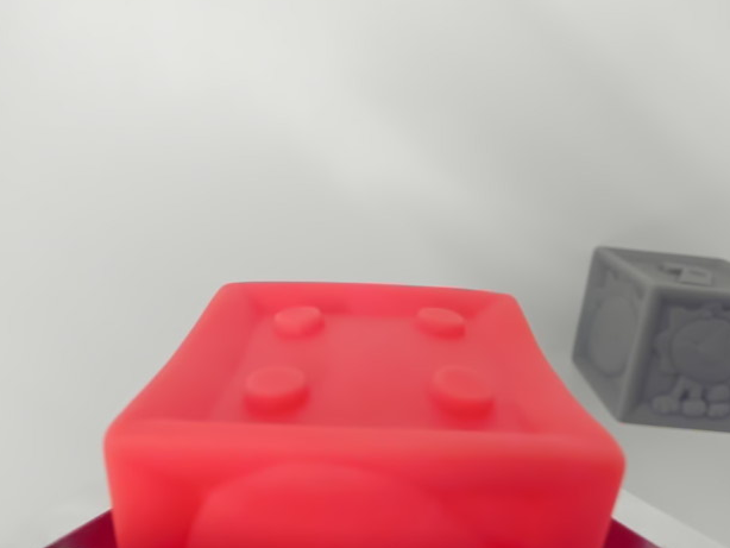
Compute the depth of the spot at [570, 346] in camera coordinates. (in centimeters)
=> 26.6 cm
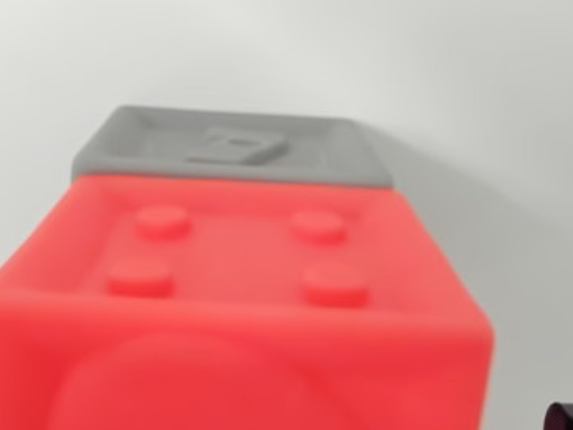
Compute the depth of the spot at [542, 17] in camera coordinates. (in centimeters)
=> 17.9 cm
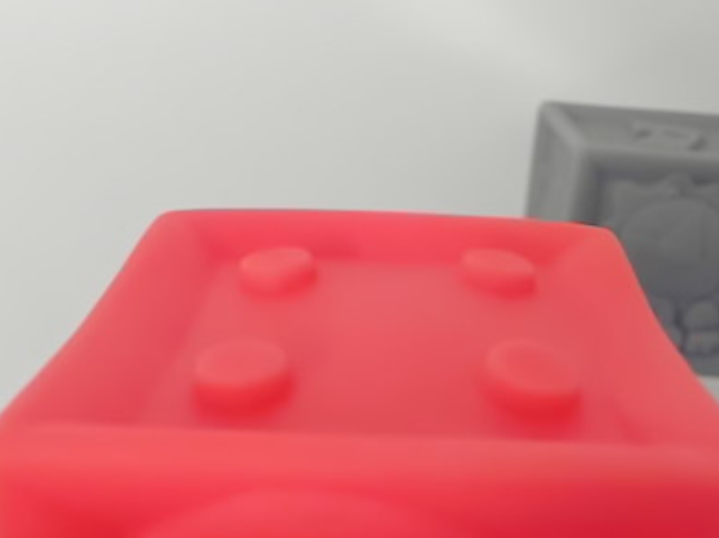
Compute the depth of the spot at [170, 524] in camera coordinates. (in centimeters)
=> 6.7 cm
